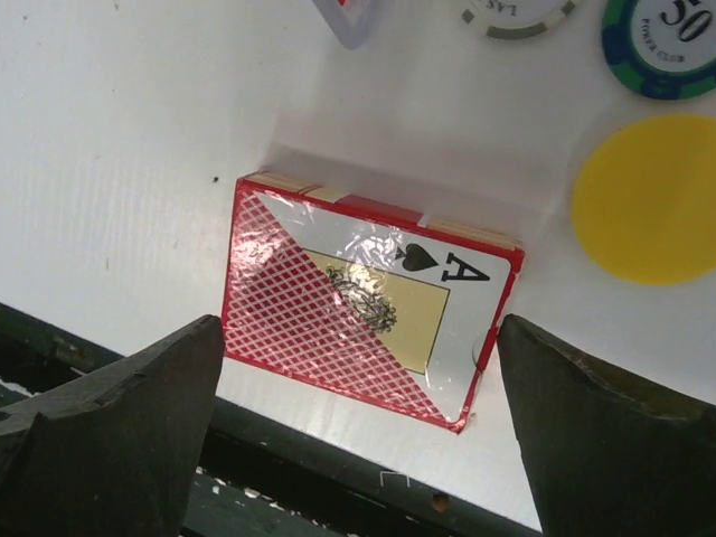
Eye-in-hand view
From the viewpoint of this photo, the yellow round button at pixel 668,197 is 5.4 inches away.
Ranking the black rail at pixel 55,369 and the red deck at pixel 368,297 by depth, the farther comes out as the black rail.
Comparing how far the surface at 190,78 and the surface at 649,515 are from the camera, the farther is the surface at 190,78.
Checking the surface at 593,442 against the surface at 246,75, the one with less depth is the surface at 593,442.
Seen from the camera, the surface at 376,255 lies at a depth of 5.7 inches.
